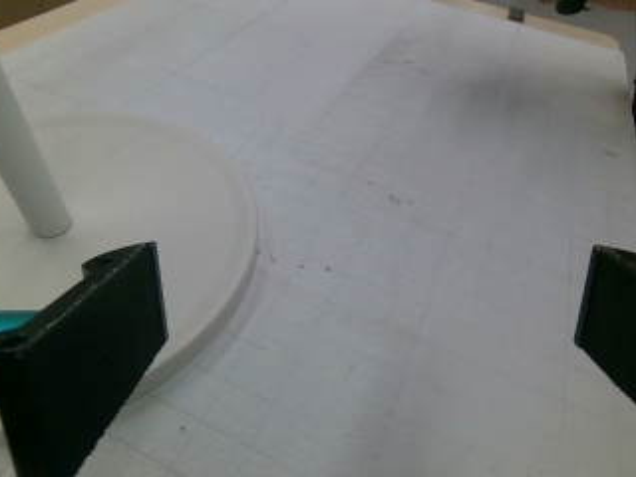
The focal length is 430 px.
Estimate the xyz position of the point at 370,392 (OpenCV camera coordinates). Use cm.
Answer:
(2.4, 6.9, 19.4)

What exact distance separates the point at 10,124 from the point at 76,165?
0.082 meters

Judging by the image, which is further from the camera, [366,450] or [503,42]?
[503,42]

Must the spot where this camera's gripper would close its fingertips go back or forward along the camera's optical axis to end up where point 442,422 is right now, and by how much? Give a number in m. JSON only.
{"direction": "forward", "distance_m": 0.074}

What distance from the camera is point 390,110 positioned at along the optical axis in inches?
14.07

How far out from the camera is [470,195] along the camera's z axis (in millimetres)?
293

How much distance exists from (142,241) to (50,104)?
0.555ft

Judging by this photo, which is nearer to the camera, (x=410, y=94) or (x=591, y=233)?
(x=591, y=233)

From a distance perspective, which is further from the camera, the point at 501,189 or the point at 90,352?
the point at 501,189

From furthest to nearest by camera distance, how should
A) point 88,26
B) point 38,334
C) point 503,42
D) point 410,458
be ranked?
point 503,42
point 88,26
point 410,458
point 38,334

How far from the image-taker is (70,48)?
14.68 inches

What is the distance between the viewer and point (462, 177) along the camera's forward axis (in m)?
0.306

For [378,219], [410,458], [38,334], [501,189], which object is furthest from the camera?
[501,189]

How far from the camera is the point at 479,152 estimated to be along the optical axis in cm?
32.9

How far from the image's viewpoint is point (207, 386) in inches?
7.42

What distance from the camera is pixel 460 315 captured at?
22.6 centimetres

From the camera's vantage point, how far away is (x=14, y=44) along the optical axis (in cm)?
36.9

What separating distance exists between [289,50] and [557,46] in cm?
32.1

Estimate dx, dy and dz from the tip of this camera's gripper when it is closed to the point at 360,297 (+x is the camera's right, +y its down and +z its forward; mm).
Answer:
(10, 23, 115)

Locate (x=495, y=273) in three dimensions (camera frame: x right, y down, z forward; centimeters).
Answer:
(10.4, 2.0, 24.8)

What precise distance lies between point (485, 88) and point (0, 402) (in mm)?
429

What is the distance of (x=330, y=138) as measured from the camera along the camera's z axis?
0.321 m

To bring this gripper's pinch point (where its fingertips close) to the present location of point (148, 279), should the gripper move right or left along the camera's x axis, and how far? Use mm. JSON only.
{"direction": "left", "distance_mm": 48}

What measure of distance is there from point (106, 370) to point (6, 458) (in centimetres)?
13.2

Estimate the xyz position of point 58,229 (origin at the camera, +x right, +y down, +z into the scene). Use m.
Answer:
(-0.132, -0.005, 0.222)

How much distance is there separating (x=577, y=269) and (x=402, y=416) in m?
0.151

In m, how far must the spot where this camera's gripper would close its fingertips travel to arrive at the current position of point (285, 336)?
0.107
